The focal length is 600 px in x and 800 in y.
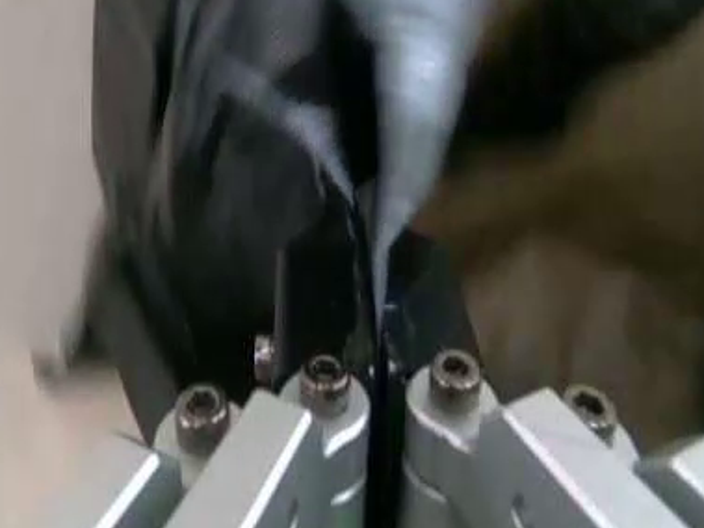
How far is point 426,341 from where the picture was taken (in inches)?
4.06

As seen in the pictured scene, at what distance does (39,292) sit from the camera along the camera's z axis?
40.8 cm

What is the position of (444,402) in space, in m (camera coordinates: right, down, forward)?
(0.013, 0.015, 0.090)

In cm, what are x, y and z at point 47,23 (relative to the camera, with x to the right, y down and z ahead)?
(-17.7, -10.5, 32.9)

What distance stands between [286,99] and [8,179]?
31.5cm

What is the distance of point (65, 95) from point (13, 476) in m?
0.257

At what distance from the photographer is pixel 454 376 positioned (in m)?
0.092

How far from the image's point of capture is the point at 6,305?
1.307ft

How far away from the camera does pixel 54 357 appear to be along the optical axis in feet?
1.441

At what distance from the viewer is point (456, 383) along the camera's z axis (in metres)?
0.090

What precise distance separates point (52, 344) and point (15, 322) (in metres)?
0.032

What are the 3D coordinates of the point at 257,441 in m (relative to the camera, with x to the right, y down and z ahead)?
(-0.012, 0.017, 0.077)

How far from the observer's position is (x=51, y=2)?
326mm

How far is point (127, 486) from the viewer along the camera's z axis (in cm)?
7.3

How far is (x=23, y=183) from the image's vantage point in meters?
0.366
